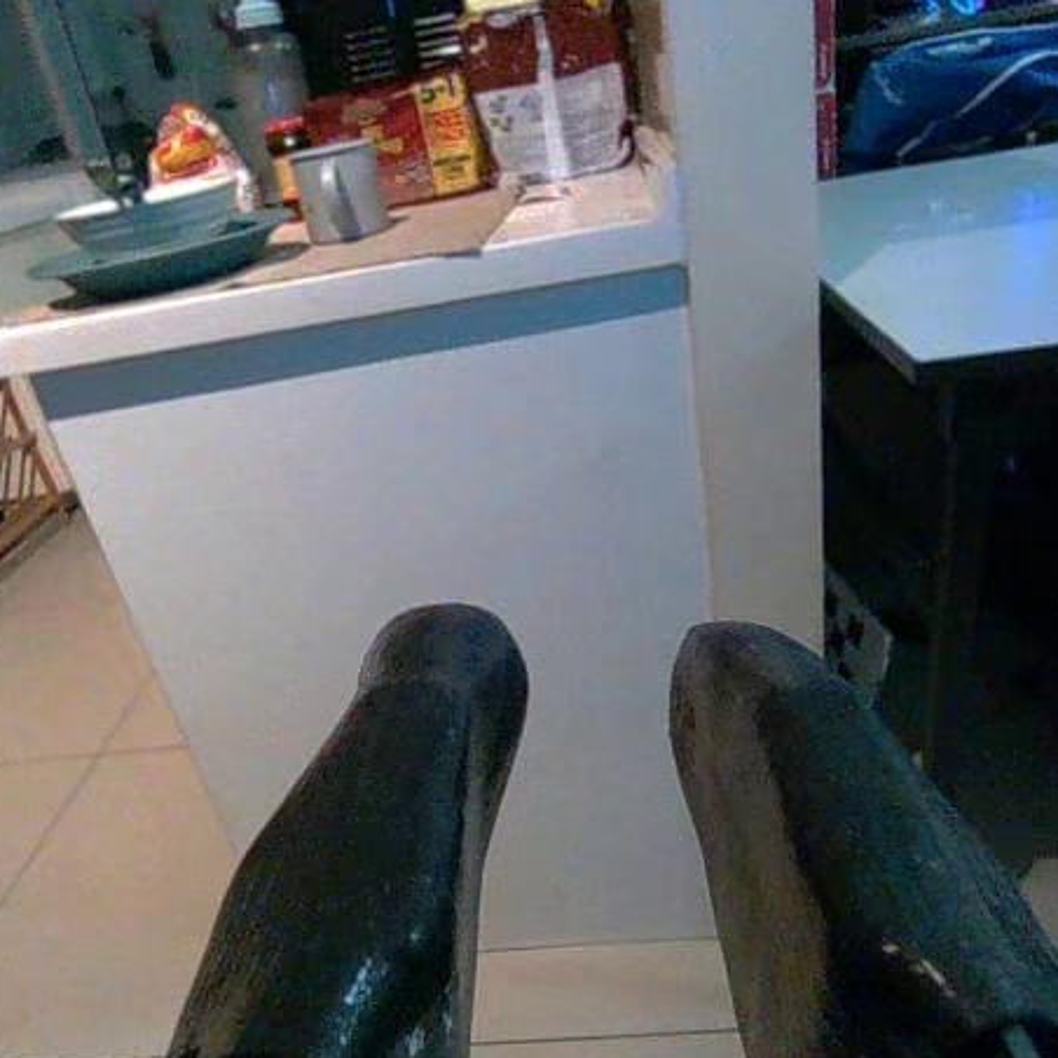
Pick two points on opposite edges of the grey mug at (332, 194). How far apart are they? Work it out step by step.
True size ≈ 7.1 cm
Opposite edges: (301, 201), (379, 184)
Apparent size = √((379 - 301)² + (201 - 184)²) = 80 px
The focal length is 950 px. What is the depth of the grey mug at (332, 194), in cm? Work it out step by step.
Distance from the camera = focal length × true size / apparent size = 950 × 7.1 / 80 = 84.3 cm
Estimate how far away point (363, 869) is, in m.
0.062
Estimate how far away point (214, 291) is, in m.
0.737
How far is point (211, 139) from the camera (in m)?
1.018
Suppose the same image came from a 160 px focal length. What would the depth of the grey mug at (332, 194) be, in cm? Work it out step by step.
Distance from the camera = focal length × true size / apparent size = 160 × 7.1 / 80 = 14.2 cm
